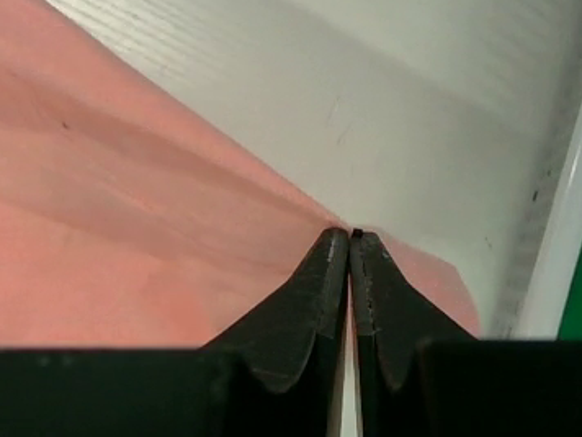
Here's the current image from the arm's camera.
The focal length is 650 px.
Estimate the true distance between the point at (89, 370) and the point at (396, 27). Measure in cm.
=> 29.2cm
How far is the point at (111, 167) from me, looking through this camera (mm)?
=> 279mm
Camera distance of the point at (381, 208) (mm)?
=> 303mm
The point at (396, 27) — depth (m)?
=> 0.303m
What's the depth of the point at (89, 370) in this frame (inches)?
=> 1.4in
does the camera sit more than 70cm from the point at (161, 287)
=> no
